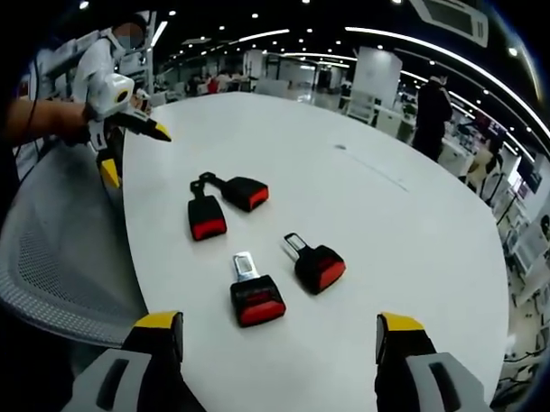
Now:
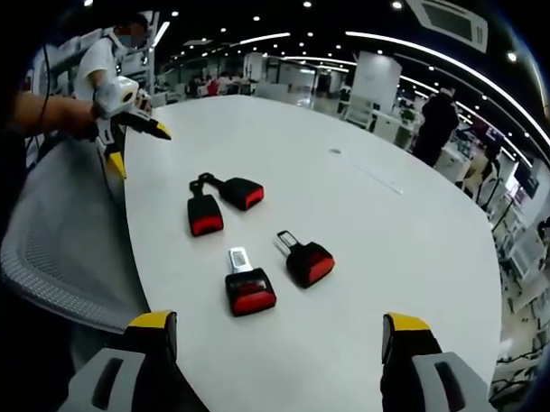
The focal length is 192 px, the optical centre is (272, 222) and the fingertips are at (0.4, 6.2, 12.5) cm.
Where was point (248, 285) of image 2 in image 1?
[256, 295]
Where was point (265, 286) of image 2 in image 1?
[273, 295]
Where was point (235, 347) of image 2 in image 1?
[242, 359]
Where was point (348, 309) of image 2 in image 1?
[359, 315]
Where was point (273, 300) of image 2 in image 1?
[282, 310]
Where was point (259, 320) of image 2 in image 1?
[267, 330]
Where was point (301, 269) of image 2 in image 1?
[310, 273]
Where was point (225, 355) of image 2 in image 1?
[232, 367]
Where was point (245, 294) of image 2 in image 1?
[252, 305]
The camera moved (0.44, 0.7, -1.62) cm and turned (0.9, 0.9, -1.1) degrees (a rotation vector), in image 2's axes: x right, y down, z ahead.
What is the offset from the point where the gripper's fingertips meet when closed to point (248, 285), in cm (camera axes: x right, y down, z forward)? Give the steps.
In image 1: (256, 295)
Lens distortion: small
Corrected for the turn = (256, 295) rotated by (-0.9, -0.9, 1.1) degrees = (251, 298)
Shift in y = 298 - 285 = 13 px
Pixels from centre = 298 - 222 = 76 px
Depth = (focal length * move down - pixels from centre * move ahead) / shift = (192 * 0.7 - 76 * (-1.62)) / 13 = (134.4 - (-123.12)) / 13 = 257.52 / 13 = 19.8 cm
Right of the camera: about -2.5 cm
Down from the camera: about 6.9 cm
From the fingertips = (right, down, depth) - fingertips = (-2.5, 6.9, 19.8) - (0.4, 6.2, 12.5) = (-2.9, 0.7, 7.3) cm
Between the fingers? no
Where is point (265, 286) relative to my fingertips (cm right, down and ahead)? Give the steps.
In image 1: (273, 295)
Lens distortion: too large to triangulate
Estimated depth: about 20.4 cm
Right of the camera: about -0.8 cm
Down from the camera: about 7.1 cm
From the fingertips = (right, down, depth) - fingertips = (-0.8, 7.1, 20.4) - (0.4, 6.2, 12.5) = (-1.2, 0.9, 7.9) cm
Between the fingers? no
